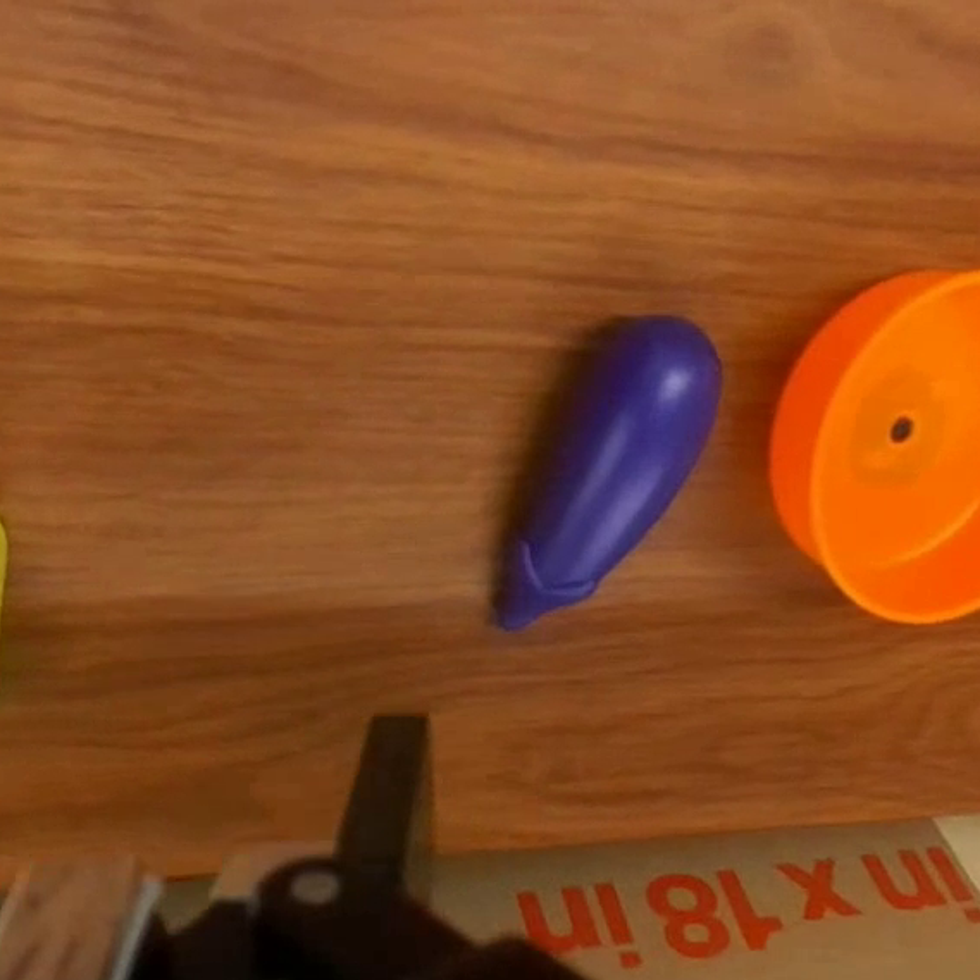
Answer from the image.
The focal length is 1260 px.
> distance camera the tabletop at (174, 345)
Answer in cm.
I'd estimate 27.2 cm.
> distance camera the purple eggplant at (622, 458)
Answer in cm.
I'd estimate 28.1 cm.
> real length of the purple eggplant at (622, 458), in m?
It's 0.073 m long.
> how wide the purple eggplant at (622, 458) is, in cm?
Probably around 2.9 cm.
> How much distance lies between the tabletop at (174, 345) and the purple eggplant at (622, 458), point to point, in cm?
Best guess: 10.0 cm.
